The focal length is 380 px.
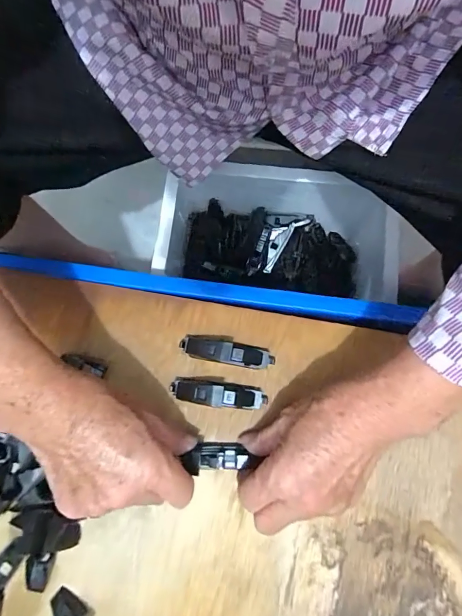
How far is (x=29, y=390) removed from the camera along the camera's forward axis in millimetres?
229

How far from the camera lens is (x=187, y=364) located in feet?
1.127

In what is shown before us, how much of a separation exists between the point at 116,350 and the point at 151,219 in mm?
421

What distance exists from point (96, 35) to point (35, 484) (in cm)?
37.0

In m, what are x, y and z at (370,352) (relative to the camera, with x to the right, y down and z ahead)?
(0.120, 0.038, 0.325)

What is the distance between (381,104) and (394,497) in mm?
336

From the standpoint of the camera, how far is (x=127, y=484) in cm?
24.6

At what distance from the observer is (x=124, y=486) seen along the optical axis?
0.805ft

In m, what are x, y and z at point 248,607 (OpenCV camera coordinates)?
(0.014, 0.235, 0.306)

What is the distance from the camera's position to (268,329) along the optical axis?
349mm

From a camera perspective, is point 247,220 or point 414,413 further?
point 247,220

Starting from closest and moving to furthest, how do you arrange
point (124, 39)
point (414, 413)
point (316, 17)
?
point (316, 17)
point (414, 413)
point (124, 39)

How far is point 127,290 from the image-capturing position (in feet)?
1.172

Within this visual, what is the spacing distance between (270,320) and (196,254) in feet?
0.873

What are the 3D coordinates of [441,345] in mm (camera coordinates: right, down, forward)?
(124, 22, 222)

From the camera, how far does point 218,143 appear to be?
377 millimetres

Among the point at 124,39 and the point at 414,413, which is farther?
the point at 124,39

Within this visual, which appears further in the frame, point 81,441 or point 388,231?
point 388,231

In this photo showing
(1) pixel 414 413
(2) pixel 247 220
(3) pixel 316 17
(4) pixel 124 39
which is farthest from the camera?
(2) pixel 247 220

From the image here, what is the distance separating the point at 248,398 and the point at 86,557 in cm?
18.4

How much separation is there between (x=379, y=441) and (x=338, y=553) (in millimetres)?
124

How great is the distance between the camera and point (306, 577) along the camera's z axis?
310mm

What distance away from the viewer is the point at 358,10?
0.570ft
